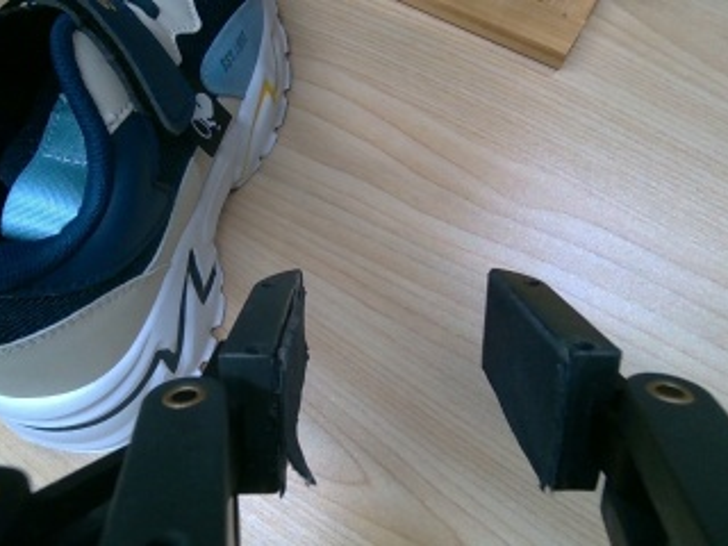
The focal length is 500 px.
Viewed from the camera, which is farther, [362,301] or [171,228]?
[362,301]

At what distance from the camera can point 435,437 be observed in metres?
0.178

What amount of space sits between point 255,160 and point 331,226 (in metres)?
0.043

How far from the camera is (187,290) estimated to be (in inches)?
6.77

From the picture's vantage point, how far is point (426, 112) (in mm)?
215

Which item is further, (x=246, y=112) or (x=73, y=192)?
(x=246, y=112)

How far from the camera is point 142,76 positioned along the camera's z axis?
0.132 m

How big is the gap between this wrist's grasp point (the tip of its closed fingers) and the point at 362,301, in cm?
8.1

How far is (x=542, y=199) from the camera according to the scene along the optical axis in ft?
0.658

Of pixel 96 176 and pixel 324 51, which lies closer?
pixel 96 176

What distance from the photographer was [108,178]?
126 millimetres

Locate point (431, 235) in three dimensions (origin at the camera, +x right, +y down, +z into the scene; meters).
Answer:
(0.027, -0.015, 0.199)

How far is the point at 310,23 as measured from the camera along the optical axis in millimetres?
231

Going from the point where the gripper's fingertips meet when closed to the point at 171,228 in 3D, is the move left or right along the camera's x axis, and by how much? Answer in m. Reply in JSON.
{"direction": "left", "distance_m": 0.067}

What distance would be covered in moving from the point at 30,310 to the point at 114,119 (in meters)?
0.052

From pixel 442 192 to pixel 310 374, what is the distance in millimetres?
90

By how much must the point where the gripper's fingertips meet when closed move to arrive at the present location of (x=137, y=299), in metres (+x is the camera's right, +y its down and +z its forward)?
(-0.075, 0.001, 0.035)

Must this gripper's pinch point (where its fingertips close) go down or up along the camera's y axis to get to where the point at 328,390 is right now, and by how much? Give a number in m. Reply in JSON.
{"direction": "down", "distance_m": 0.037}

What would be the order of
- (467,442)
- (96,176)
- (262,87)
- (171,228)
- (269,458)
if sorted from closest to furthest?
1. (269,458)
2. (96,176)
3. (171,228)
4. (467,442)
5. (262,87)

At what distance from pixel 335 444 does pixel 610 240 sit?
131 millimetres

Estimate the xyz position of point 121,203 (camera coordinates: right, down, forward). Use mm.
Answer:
(-65, -19, 130)

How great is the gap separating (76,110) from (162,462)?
0.101 meters

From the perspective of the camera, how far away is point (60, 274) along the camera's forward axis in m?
0.118

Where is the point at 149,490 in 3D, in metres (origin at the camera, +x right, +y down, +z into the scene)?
(-0.023, 0.023, 0.053)

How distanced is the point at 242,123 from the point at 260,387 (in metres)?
0.142

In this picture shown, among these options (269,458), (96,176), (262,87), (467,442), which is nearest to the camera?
(269,458)

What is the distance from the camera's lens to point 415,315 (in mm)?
190
